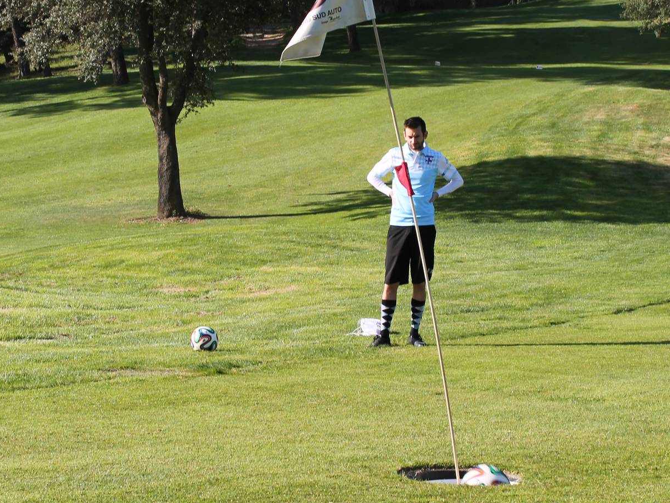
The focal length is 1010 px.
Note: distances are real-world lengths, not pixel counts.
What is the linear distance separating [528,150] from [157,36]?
43.7 ft

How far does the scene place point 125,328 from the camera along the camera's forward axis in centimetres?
1357

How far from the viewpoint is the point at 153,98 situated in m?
27.9

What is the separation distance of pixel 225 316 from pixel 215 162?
21029 millimetres

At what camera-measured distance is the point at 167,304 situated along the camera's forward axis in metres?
16.1

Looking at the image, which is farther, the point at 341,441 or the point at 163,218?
the point at 163,218

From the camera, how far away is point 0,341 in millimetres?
12447

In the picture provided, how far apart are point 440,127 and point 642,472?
101ft

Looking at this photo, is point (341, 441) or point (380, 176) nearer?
point (341, 441)

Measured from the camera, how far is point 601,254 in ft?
68.9

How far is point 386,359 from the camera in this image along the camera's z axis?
10873 millimetres

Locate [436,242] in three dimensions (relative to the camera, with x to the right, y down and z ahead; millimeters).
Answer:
(2276, -213, 22560)

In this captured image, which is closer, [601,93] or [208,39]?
[208,39]

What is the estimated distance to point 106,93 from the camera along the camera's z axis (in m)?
49.4

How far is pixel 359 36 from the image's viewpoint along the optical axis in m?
65.8

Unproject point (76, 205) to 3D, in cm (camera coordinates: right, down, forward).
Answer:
(-781, -138, 3011)

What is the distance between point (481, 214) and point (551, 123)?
11.4m

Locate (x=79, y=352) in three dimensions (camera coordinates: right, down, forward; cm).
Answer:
(-287, 114, 1127)

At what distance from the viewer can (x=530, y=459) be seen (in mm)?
6748

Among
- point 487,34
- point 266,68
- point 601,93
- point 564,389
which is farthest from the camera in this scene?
point 487,34

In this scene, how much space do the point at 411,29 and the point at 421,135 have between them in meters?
59.2

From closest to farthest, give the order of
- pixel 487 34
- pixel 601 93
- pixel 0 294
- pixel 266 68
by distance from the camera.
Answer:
pixel 0 294, pixel 601 93, pixel 266 68, pixel 487 34

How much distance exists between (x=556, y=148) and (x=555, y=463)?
2755 centimetres
